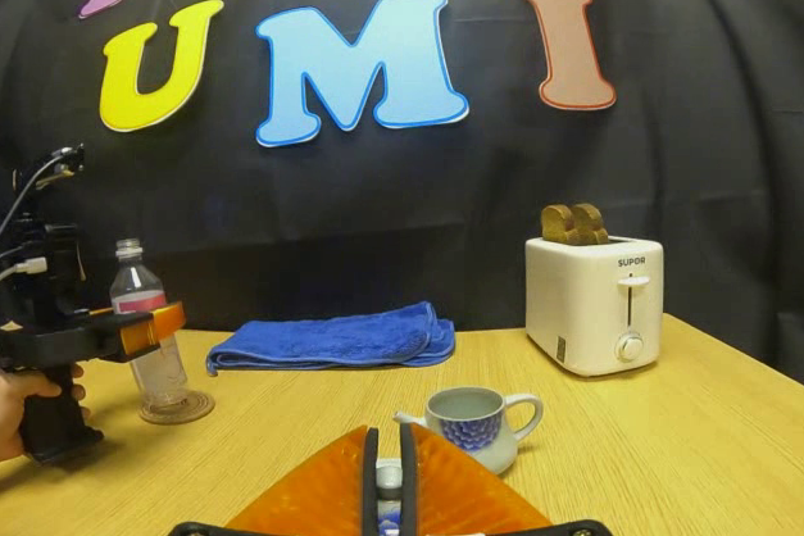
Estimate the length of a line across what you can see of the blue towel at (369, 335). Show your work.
True size ≈ 34.5 cm
Edges: (222, 342), (453, 332)
Apparent size = √((453 − 222)² + (342 − 332)²) = 231 px
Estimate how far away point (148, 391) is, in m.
0.372
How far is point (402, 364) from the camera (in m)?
0.529
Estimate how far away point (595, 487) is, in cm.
21.7
